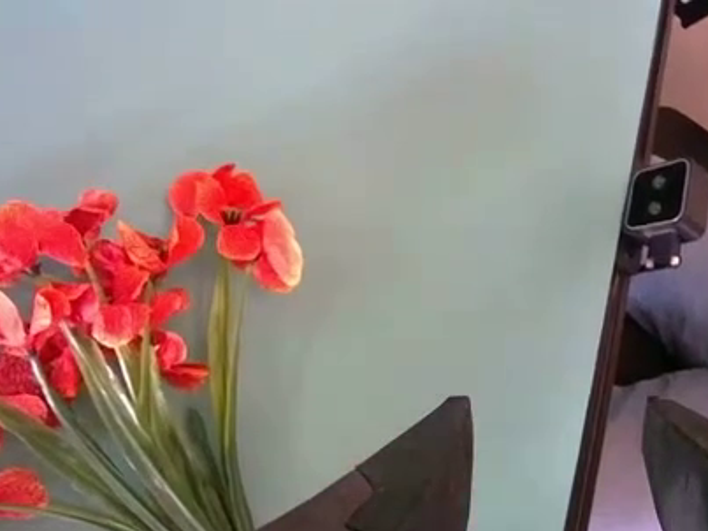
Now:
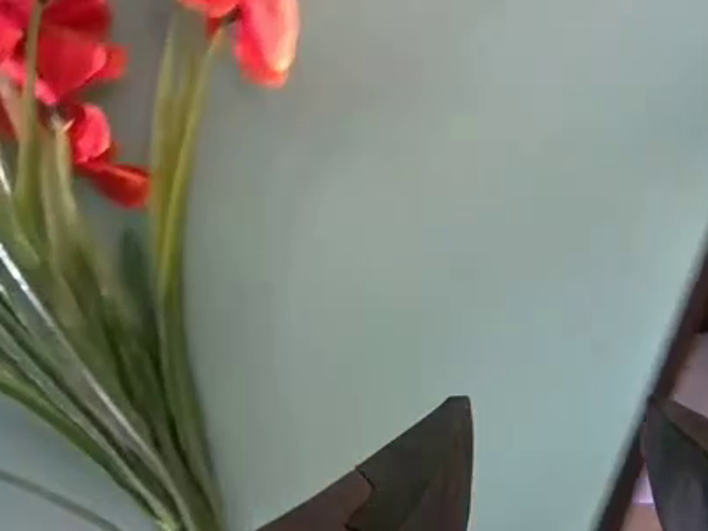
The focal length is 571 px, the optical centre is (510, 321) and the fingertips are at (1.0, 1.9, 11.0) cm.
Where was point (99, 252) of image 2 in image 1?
[178, 426]
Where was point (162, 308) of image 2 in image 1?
[227, 458]
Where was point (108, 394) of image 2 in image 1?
[201, 525]
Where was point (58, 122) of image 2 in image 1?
[148, 346]
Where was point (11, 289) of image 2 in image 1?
[136, 465]
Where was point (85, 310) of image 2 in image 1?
[178, 470]
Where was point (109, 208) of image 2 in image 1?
[177, 393]
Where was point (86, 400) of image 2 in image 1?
out of view
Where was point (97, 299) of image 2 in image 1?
[184, 460]
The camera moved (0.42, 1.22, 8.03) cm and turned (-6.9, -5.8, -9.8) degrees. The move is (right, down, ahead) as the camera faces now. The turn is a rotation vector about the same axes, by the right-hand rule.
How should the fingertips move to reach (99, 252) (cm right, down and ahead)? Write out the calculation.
Match in image 1: (178, 426)
Lens distortion: small
Corrected for the turn = (178, 426) rotated by (6.9, 5.8, 9.8) degrees = (247, 303)
Parallax in x = 247 - 99 = 148 px
Pixels from centre = 247 - 510 = -263 px
Depth = (focal length * move right - pixels from centre * move ahead) / parallax = (571 * 0.42 - (-263) * 8.03) / 148 = (239.82 - (-2111.89)) / 148 = 2351.71 / 148 = 15.9 cm
Right of the camera: about -11.6 cm
Down from the camera: about -2.0 cm
From the fingertips = (right, down, depth) - fingertips = (-11.6, -2.0, 15.9) - (1.0, 1.9, 11.0) = (-12.6, -3.9, 4.9) cm
Between the fingers? no
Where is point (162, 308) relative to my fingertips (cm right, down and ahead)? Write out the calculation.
Match in image 1: (227, 458)
Lens distortion: small
Corrected for the turn = (227, 458) rotated by (6.9, 5.8, 9.8) degrees = (287, 341)
Parallax in x = 287 - 162 = 125 px
Pixels from centre = 287 - 510 = -223 px
Depth = (focal length * move right - pixels from centre * move ahead) / parallax = (571 * 0.42 - (-223) * 8.03) / 125 = (239.82 - (-1790.69)) / 125 = 2030.51 / 125 = 16.2 cm
Right of the camera = (x - centre x) * depth / focal length = (162 - 510) * 16.2 / 571 = -9.9 cm
Down from the camera = (y - centre y) * depth / focal length = (308 - 321) * 16.2 / 571 = -0.4 cm
From the fingertips = (right, down, depth) - fingertips = (-9.9, -0.4, 16.2) - (1.0, 1.9, 11.0) = (-10.9, -2.3, 5.2) cm
Between the fingers? no
